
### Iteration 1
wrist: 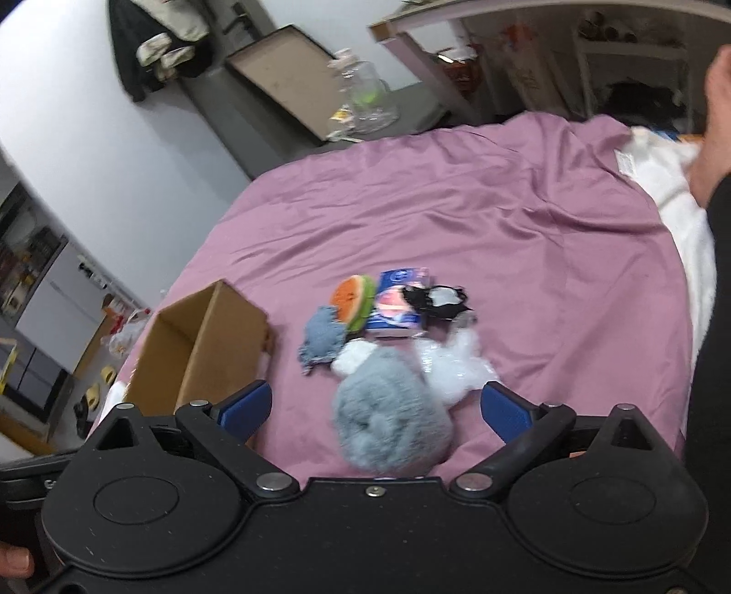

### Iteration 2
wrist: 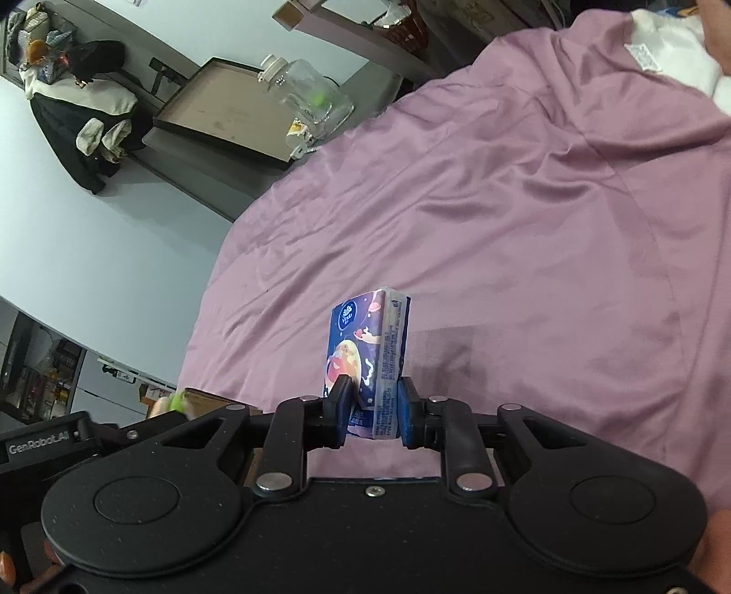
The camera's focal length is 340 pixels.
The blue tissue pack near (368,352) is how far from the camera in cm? approx. 14.0cm
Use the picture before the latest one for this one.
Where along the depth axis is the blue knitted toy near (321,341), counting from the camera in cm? approx. 31.8cm
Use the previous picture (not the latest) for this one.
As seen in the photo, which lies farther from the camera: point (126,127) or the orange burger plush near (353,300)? point (126,127)
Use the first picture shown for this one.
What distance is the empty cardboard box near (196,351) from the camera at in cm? approx. 27.6cm
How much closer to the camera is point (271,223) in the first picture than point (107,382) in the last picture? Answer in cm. 130.6cm
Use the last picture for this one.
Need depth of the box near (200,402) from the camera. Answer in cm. approx. 23.6cm
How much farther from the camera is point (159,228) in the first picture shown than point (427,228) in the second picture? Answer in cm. 111.8cm
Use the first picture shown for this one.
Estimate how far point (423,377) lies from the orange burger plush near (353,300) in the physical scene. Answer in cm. approx. 9.9cm
